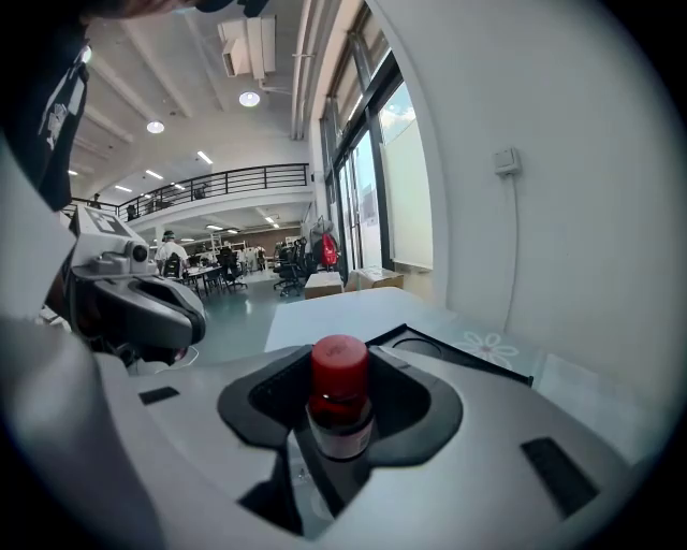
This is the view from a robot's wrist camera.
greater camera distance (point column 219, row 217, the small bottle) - point column 219, row 217
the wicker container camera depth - can't see any wicker container
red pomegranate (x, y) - not in this picture
